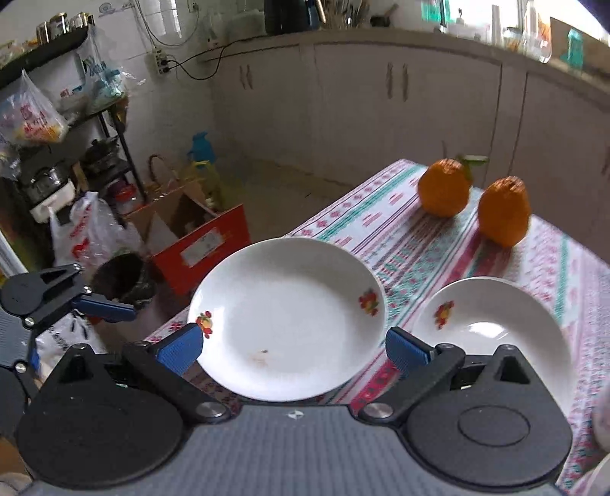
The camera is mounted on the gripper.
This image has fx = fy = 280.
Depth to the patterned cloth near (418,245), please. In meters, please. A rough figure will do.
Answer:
0.33 m.
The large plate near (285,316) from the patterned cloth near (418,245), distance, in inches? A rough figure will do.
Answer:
7 in.
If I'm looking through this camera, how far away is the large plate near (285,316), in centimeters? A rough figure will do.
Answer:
27 cm.
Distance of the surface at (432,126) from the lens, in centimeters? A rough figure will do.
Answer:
84 cm.
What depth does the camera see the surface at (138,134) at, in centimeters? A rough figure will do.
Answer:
130 cm.
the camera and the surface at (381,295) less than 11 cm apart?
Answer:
No.
